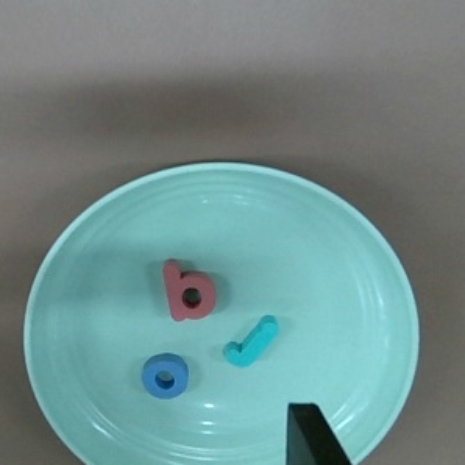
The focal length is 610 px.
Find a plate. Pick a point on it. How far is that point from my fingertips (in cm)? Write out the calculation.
Where the fingertips would meet: pixel (110, 416), depth ≈ 16.4 cm
Plate: pixel (287, 252), depth ≈ 30.7 cm
Forward = object depth - fingertip depth = 30.7 - 16.4 = 14.3 cm
Right of the fingertips ≈ 8.1 cm
Down from the fingertips ≈ -3.0 cm
Total distance = sqrt(forward^2 + right^2 + down^2) = sqrt(14.3^2 + 8.1^2 + (-3.0)^2) = 16.7 cm
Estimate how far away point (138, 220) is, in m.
0.305
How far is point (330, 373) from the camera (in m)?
0.322
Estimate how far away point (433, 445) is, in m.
0.343
